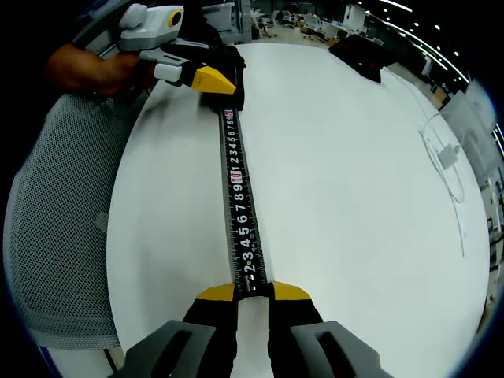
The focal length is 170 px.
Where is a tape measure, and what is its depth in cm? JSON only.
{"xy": [244, 240], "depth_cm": 11.8}
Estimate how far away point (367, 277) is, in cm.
12.4
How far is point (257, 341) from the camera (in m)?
0.11
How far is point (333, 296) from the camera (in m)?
0.12
